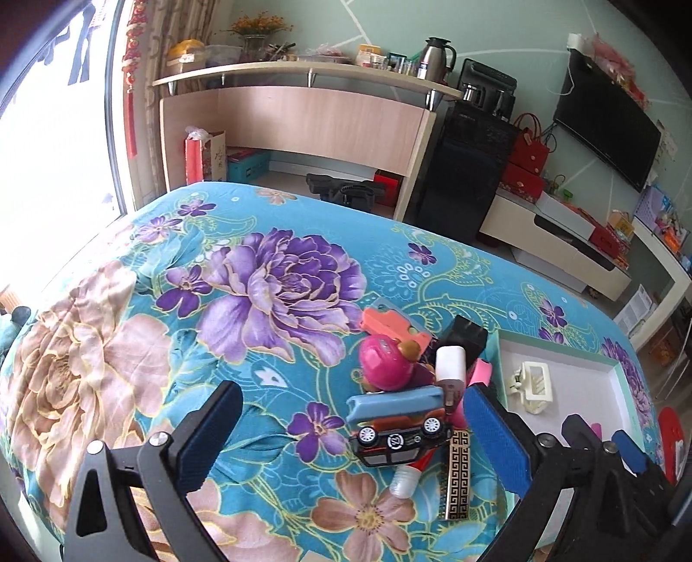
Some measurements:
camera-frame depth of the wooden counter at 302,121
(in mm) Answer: 1161 mm.
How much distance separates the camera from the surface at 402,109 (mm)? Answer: 1027 mm.
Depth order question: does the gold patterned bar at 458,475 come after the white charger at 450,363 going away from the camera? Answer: No.
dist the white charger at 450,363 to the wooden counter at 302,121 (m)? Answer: 1.445 m.
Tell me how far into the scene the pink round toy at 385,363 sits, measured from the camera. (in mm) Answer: 170 mm.
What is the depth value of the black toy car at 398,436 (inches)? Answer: 6.2 in.
